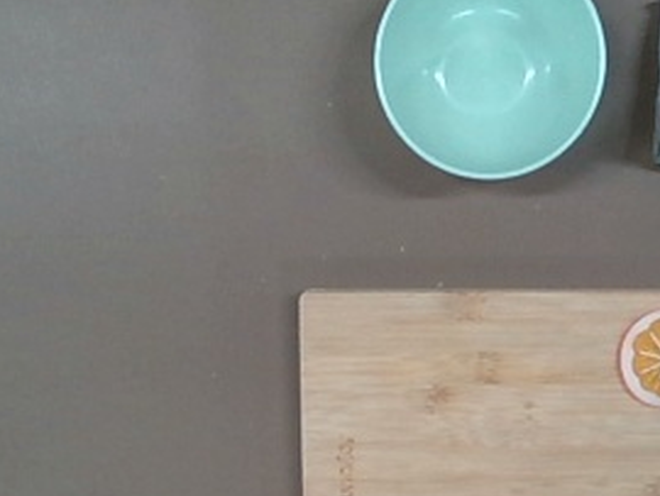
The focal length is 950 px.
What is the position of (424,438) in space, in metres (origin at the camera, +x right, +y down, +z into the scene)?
(0.056, 0.113, 0.552)

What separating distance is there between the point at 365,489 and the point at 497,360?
11.1 centimetres

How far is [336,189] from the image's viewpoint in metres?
0.562

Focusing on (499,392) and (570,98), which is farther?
(499,392)

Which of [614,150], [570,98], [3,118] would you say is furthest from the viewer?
[3,118]

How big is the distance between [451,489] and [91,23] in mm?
344

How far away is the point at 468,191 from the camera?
0.554 metres

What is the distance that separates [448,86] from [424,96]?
1.6 centimetres

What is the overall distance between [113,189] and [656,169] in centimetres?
31.8

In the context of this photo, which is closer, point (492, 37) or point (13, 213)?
point (492, 37)

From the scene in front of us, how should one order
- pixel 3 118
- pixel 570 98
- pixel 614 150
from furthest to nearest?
pixel 3 118 → pixel 614 150 → pixel 570 98

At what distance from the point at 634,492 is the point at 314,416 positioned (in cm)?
19.6

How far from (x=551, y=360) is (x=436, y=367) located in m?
0.067

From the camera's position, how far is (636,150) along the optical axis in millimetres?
543

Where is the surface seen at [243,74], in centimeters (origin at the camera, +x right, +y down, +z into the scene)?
(-4.9, -9.9, 56.4)

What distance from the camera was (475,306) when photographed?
0.544 metres

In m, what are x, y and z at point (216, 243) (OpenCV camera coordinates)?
(-0.066, -0.002, 0.571)

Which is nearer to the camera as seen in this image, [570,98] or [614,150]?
[570,98]

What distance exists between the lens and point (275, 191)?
1.857 feet

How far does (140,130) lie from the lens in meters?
0.572

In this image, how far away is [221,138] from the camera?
1.861ft

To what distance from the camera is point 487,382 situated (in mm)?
546

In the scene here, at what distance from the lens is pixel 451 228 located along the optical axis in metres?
0.556
